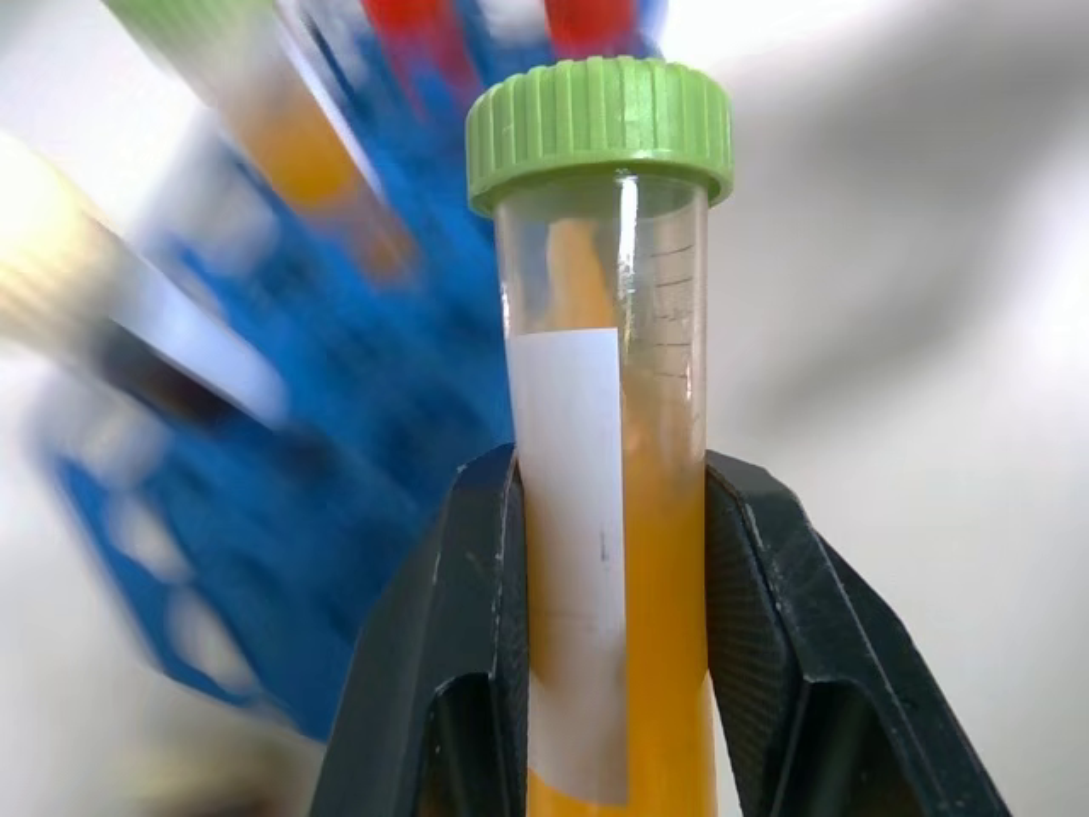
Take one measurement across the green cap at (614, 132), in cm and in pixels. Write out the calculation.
Actual size ≈ 3.2 cm
Opposite edges: (466, 139), (728, 127)
Apparent size = √((728 − 466)² + (139 − 127)²) = 262 px
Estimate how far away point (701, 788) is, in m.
0.085
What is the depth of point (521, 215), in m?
0.080
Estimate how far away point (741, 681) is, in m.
0.071
